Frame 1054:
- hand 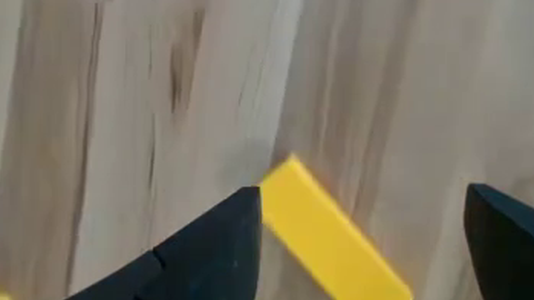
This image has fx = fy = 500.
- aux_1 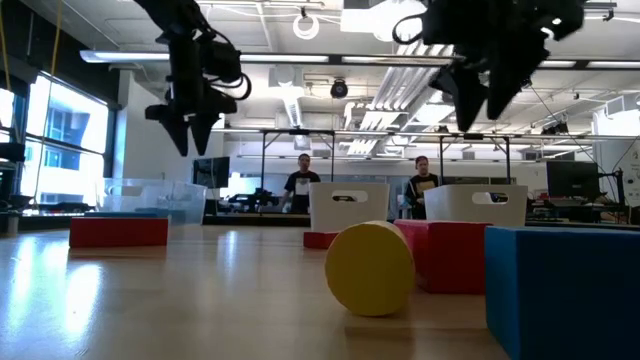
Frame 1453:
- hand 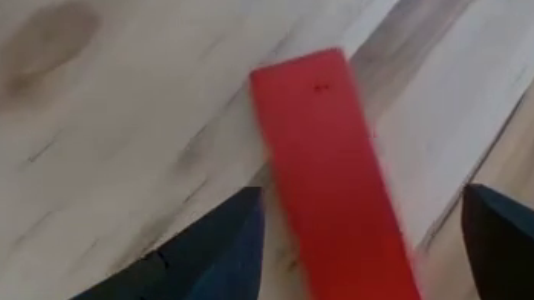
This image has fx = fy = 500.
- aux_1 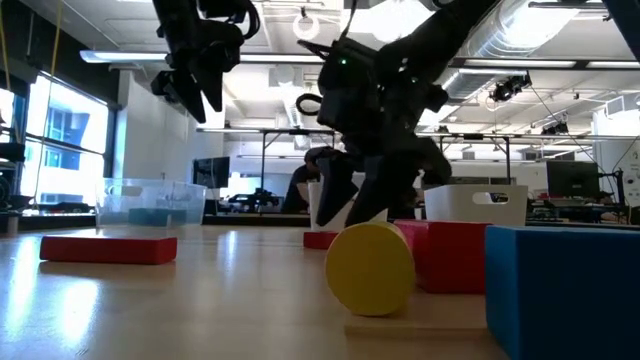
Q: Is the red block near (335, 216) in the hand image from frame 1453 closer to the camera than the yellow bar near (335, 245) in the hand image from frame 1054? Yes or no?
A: Yes.
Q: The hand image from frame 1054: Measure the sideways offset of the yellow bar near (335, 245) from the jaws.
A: Left: 0.4 cm.
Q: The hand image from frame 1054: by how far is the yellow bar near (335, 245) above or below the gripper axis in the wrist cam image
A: Down: 8.1 cm.
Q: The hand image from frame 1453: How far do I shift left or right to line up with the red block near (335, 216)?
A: Left: 0.7 cm.
